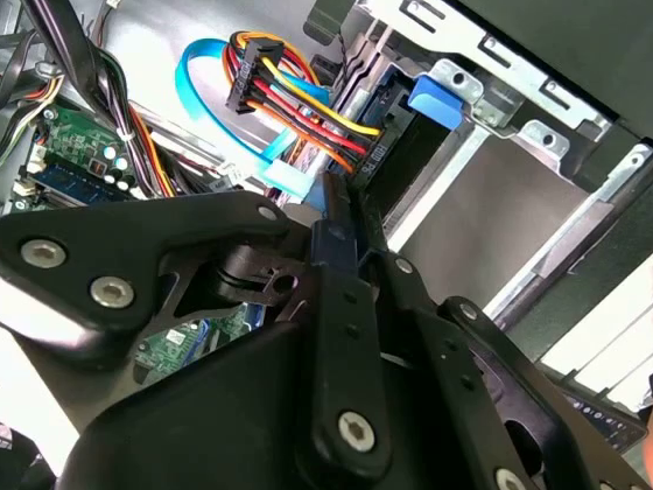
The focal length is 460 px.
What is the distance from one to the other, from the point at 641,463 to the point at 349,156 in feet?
1.604

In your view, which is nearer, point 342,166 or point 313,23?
point 313,23

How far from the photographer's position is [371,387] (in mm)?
74

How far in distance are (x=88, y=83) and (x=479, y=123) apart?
0.169 metres

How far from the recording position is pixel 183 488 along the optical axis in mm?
55

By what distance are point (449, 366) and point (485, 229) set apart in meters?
0.157

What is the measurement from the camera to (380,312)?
11.5 centimetres

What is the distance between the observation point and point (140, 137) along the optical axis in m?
0.235

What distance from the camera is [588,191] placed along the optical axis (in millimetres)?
146

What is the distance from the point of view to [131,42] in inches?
11.00

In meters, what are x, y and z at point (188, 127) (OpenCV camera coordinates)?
(-0.092, -0.078, 0.303)

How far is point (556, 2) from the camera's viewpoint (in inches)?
4.63

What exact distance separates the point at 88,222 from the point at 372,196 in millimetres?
100

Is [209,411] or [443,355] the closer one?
[209,411]

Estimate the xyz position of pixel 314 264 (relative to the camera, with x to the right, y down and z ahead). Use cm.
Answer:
(-0.3, 0.4, 10.6)

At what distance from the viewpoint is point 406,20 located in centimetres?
12.2

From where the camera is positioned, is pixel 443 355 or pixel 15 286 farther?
pixel 443 355

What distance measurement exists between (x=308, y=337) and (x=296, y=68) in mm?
134

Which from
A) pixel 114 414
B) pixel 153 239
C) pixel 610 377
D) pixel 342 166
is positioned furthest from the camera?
pixel 610 377

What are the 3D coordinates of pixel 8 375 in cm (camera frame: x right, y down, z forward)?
(-4.9, 2.0, 6.9)

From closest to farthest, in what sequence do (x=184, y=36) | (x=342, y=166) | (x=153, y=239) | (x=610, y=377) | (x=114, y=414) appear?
(x=114, y=414)
(x=153, y=239)
(x=342, y=166)
(x=184, y=36)
(x=610, y=377)

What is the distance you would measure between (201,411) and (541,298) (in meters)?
0.130

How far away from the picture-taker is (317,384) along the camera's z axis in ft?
0.230
